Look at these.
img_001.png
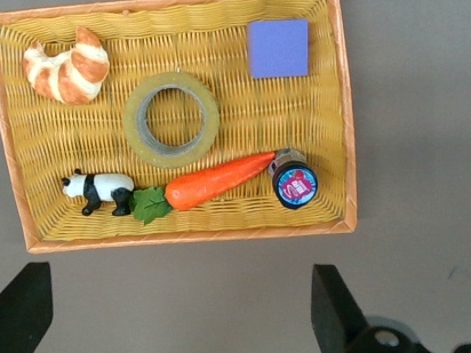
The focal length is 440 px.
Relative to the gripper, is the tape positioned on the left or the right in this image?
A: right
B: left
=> B
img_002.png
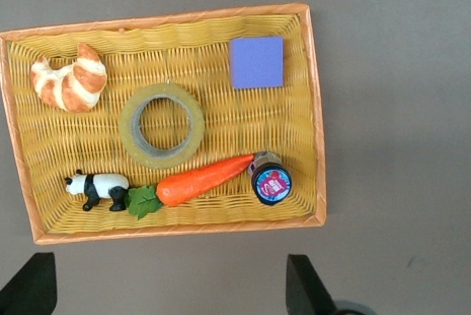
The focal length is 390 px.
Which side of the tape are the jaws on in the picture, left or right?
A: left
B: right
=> B
